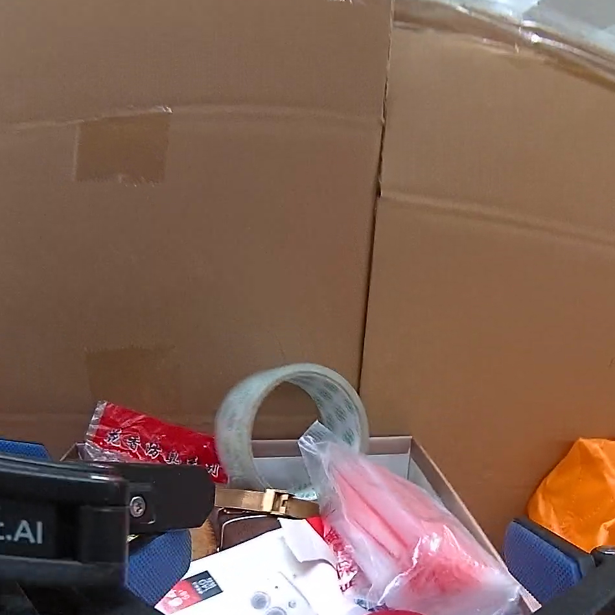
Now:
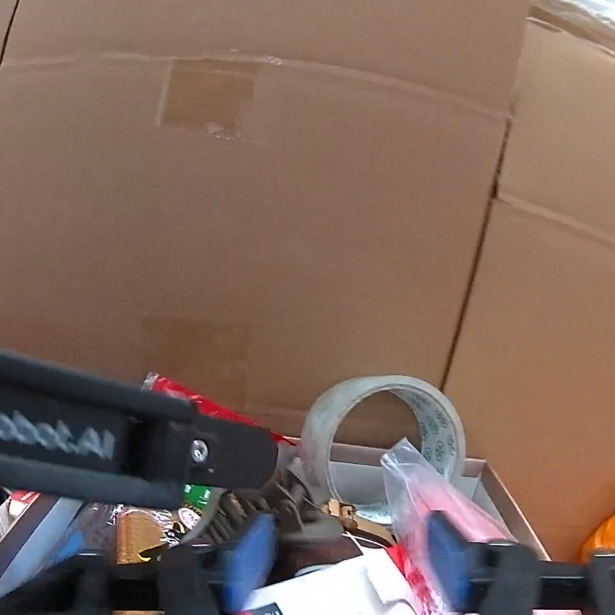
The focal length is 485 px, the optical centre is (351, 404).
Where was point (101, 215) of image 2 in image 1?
[37, 269]
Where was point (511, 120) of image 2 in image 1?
[385, 123]
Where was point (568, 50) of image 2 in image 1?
[433, 47]
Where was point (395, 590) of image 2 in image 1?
[314, 551]
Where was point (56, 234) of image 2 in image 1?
[1, 291]
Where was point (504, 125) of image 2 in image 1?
[380, 129]
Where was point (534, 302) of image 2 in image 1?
[431, 284]
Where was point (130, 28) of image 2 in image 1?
[39, 98]
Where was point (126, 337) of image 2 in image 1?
[74, 374]
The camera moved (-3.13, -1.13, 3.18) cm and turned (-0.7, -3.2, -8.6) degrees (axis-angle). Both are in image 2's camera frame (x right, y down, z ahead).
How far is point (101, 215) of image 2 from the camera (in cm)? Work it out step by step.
Same point in image 1: (37, 269)
Lens distortion: too large to triangulate
Depth ≈ 25.1 cm
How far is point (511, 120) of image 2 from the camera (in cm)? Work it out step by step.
Same point in image 1: (385, 123)
Lens distortion: too large to triangulate
Depth ≈ 24.6 cm
